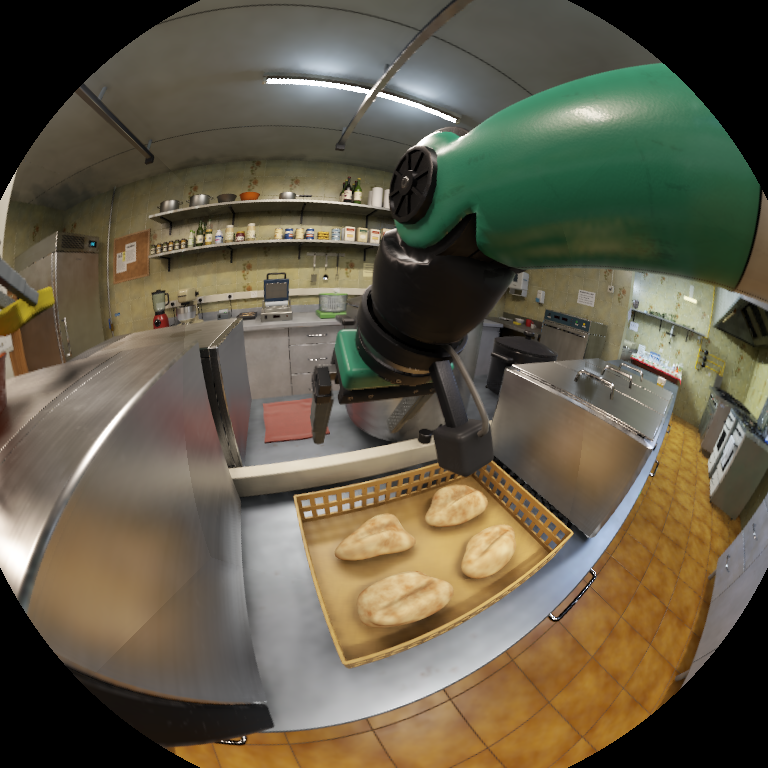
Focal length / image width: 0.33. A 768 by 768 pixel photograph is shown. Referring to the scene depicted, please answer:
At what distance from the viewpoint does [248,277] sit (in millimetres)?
2131

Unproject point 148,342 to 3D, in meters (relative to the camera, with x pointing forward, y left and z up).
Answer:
(0.355, 0.471, 0.083)

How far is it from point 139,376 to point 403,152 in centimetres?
267.6

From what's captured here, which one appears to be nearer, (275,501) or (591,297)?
(275,501)

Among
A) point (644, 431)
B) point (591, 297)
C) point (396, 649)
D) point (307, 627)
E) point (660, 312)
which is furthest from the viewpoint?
point (660, 312)

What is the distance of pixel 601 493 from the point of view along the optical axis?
0.279 meters

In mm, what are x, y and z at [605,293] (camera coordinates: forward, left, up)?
(2013, -2515, 1028)

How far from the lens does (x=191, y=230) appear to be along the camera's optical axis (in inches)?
60.00

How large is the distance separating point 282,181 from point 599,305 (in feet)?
12.050

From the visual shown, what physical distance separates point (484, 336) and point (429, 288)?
297.2cm

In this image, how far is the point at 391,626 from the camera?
0.199 m

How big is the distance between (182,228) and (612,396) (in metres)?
3.121

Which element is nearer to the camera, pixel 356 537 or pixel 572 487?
pixel 356 537

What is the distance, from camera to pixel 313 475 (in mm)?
420

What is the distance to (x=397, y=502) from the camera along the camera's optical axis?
0.409 m

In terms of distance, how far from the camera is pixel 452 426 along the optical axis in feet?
0.422

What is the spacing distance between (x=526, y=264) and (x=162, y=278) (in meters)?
2.973

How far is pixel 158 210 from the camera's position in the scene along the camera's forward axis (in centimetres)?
140.6

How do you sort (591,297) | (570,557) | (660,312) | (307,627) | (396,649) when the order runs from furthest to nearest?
1. (660,312)
2. (591,297)
3. (570,557)
4. (307,627)
5. (396,649)

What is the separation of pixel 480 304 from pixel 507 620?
1.227ft

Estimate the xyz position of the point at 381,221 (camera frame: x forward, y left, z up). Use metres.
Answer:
(2.410, 0.027, 1.771)

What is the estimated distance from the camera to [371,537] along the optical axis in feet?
0.965
